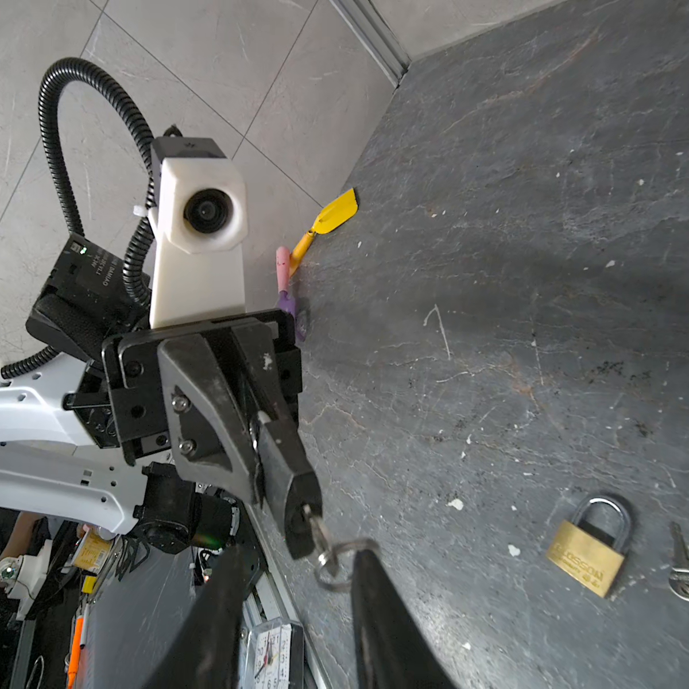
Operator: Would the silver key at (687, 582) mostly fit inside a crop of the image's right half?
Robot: yes
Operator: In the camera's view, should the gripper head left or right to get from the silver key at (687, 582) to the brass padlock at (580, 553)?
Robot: left
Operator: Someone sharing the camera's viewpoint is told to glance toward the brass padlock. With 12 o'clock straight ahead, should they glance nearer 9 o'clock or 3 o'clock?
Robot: 3 o'clock
